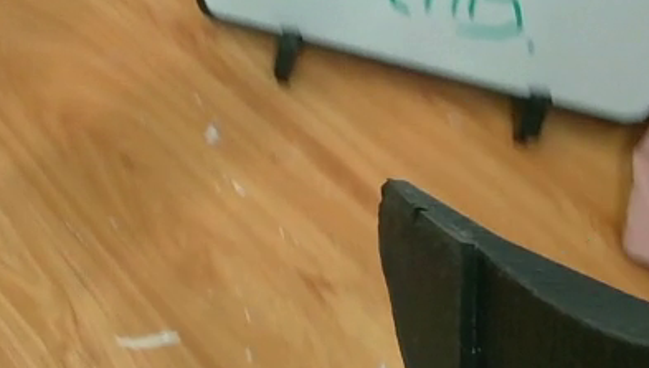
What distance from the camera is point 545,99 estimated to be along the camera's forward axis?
45.9cm

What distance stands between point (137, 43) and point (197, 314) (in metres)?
0.195

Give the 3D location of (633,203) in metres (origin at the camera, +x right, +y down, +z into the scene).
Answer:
(0.177, 0.010, 0.456)

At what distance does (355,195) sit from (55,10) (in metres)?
0.248

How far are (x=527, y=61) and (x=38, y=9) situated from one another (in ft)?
1.084

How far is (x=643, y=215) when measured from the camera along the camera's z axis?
45.2cm

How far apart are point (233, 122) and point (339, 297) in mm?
129

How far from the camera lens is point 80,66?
458 mm

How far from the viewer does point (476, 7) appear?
446 mm

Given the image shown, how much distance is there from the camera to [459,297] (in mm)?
110

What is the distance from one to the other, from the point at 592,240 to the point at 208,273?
228mm

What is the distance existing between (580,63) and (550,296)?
0.390 m

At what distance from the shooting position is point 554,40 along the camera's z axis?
44.9cm

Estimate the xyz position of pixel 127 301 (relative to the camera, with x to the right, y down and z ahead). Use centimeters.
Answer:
(-11.0, 6.5, 39.1)

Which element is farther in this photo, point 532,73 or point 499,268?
point 532,73

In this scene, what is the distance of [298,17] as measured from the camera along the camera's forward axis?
46.0 centimetres

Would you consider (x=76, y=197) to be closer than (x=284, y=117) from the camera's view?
Yes

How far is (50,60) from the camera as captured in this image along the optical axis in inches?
17.99

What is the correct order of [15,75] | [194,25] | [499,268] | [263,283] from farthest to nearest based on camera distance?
1. [194,25]
2. [15,75]
3. [263,283]
4. [499,268]

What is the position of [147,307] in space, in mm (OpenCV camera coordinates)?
(-98, 69, 392)

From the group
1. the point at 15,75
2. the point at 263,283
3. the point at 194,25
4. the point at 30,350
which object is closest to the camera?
the point at 30,350

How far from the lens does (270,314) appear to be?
40.2cm

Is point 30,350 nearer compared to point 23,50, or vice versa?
point 30,350
